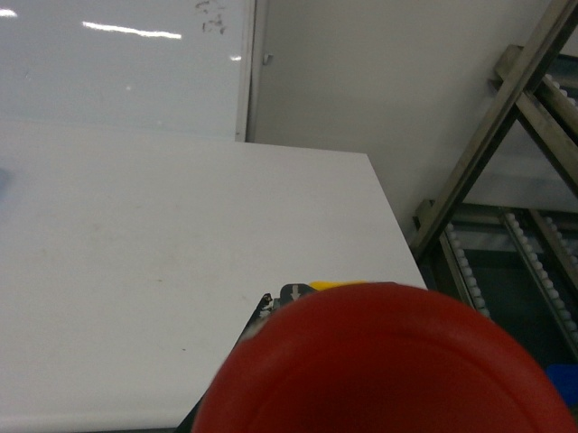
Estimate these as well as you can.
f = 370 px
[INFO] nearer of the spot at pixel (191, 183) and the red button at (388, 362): the red button at (388, 362)
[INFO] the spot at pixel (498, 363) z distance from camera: 6.6 cm
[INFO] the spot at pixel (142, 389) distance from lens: 35.3 cm
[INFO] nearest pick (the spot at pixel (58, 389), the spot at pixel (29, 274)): the spot at pixel (58, 389)
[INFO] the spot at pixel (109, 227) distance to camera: 48.7 cm
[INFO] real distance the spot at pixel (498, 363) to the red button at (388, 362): 2.0 cm
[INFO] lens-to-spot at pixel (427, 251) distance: 123.3 cm
